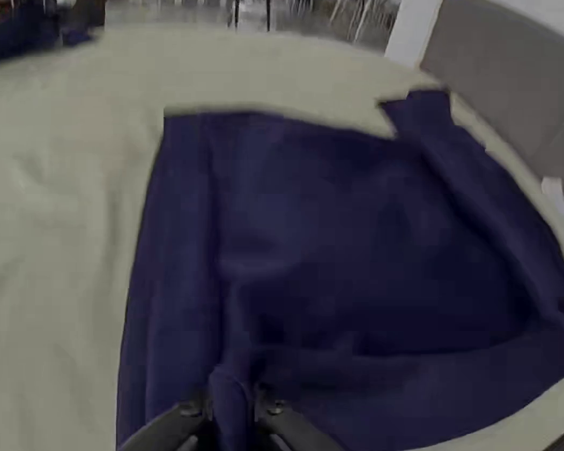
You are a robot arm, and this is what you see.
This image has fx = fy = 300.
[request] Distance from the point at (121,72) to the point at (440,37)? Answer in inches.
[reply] Somewhere around 45.7 inches.
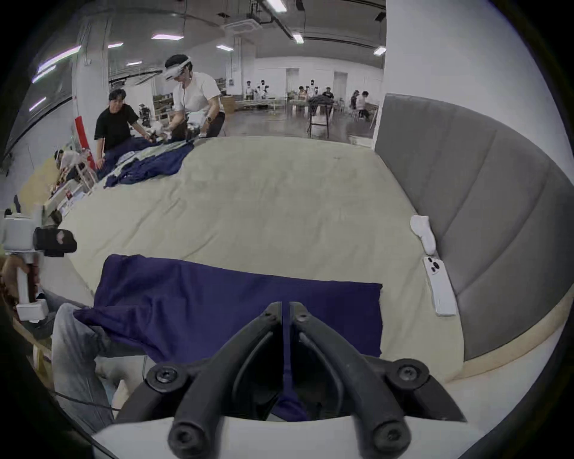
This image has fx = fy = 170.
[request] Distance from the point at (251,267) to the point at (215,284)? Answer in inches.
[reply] Somewhere around 3.0 inches.
